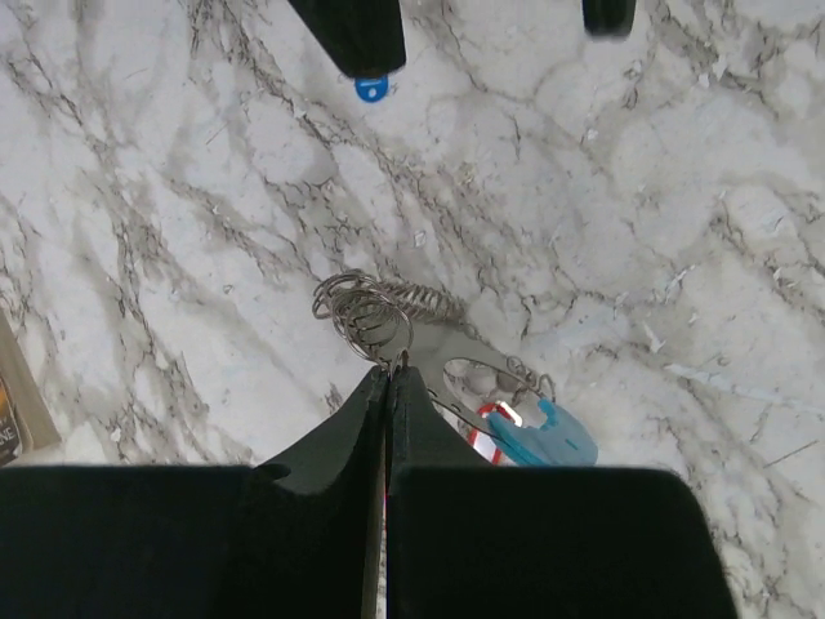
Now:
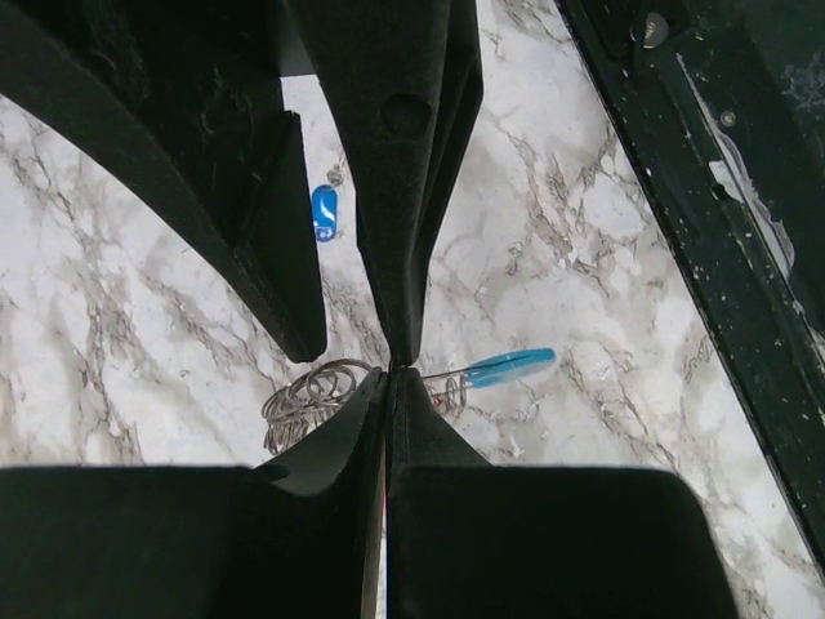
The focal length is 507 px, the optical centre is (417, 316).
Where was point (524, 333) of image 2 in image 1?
[653, 185]
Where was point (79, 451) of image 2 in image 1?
[128, 390]
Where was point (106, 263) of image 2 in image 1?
[125, 171]
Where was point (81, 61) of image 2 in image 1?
moved
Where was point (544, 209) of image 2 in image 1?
[672, 7]
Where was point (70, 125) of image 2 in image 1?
moved
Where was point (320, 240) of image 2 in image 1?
[369, 102]
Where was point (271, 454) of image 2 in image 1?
[339, 375]
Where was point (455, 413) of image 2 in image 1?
[567, 302]
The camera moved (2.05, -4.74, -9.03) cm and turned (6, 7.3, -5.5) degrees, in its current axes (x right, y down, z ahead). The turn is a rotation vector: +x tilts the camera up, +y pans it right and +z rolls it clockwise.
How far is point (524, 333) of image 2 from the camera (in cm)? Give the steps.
In image 1: (653, 185)
Lens distortion: small
Without the rotation = (653, 185) rotated by (-6, -7.3, 5.5) degrees = (583, 264)
Disparity in y = 264 - 333 = -69 px
Pixels from centre = 264 - 316 = -52 px
Depth = (focal length * move down - pixels from centre * move ahead) / disparity = (507 * (-4.74) - (-52) * (-9.03)) / (-69) = (-2403.18 - 469.56) / (-69) = -2872.74 / (-69) = 41.6 cm
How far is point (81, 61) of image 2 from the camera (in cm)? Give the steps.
In image 1: it moved, so can't triangulate
Depth by eye ≈ 7.0 cm
